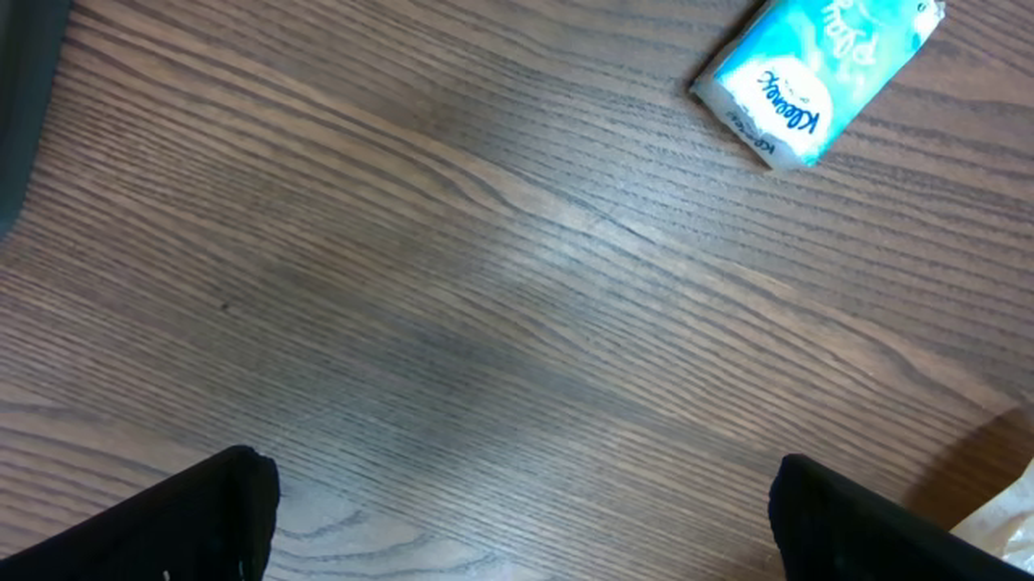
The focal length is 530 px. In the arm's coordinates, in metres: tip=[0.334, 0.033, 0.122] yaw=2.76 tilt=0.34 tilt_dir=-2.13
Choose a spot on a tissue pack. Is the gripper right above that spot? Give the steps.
Tissue pack: pixel (805, 66)
Going straight down, the gripper lands at: (497, 334)
Gap right in the picture ~ 0.109 m
Gap up in the picture ~ 0.104 m
Picture right, in the arm's axes = (cos(yaw), sin(yaw)) = (cos(2.76), sin(2.76)) = (-0.928, 0.372)
Picture up, in the arm's axes = (-sin(yaw), cos(yaw)) = (-0.372, -0.928)
Move = gap right * picture right + gap up * picture up = 0.109 * (-0.928, 0.372) + 0.104 * (-0.372, -0.928) = (-0.140, -0.056) m
New position = tip + move = (0.334, 0.033) + (-0.140, -0.056) = (0.194, -0.023) m
Distance to move = sqrt((-0.140)**2 + (-0.056)**2) = 0.151 m
Lined up (within 0.02 m)? 0.151 >= 0.02, so no
